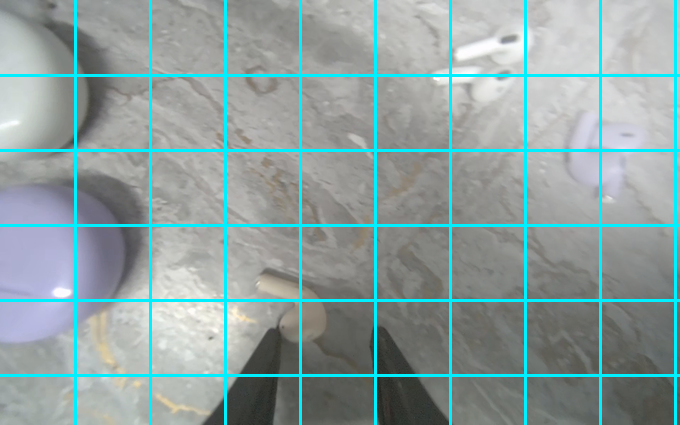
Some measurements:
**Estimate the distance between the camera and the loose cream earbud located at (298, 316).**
Approximately 99 mm.

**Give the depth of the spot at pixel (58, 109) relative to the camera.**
Approximately 83 mm.

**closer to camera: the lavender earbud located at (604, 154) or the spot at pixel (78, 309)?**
The spot at pixel (78, 309).

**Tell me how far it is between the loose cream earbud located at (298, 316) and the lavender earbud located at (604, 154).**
Approximately 144 mm.

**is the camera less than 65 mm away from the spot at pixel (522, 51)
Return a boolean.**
False

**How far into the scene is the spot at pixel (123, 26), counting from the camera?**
Approximately 100 mm.

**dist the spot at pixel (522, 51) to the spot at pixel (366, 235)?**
Approximately 100 mm.

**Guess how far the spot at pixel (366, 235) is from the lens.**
Approximately 103 mm.

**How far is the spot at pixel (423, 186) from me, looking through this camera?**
Approximately 106 mm.

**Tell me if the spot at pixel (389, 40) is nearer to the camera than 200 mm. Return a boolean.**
True

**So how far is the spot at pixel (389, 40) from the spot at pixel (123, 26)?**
Approximately 114 mm.

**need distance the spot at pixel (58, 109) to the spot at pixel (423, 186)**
Approximately 141 mm.

